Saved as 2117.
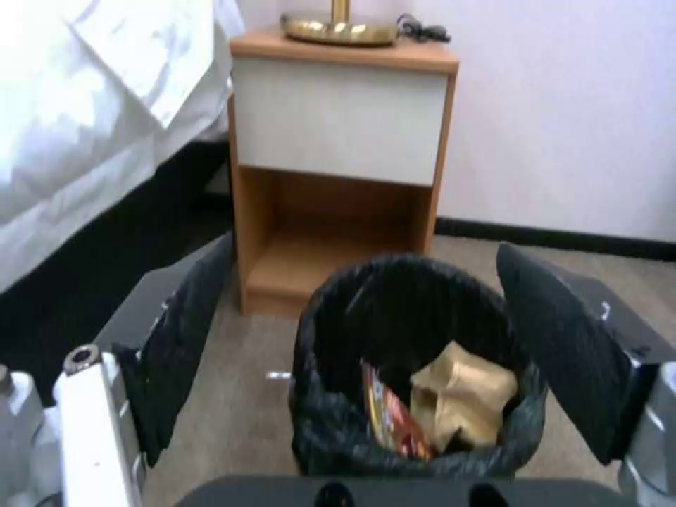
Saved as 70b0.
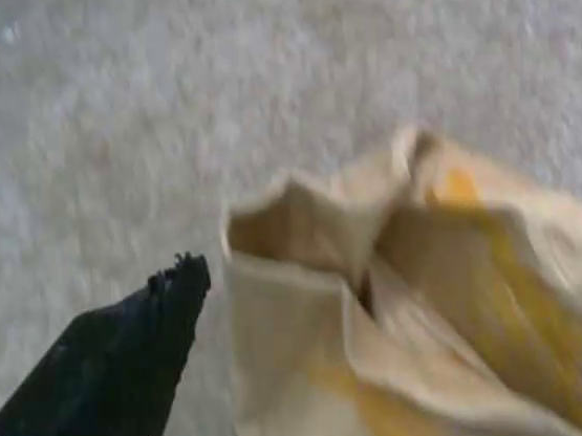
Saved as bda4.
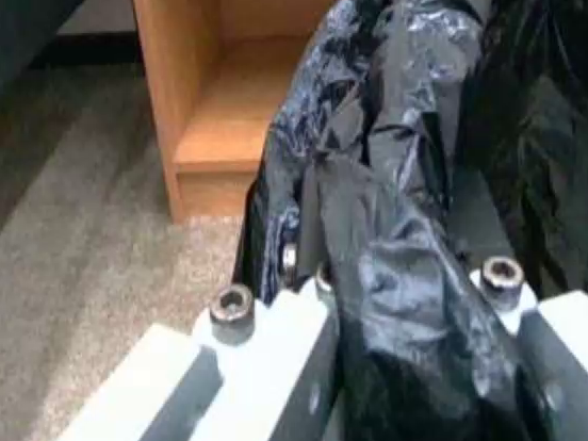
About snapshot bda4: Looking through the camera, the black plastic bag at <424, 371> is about 81mm away.
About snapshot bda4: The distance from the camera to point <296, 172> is 138mm.
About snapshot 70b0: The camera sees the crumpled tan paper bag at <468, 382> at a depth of 136mm.
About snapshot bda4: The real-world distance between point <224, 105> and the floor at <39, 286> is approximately 281mm.
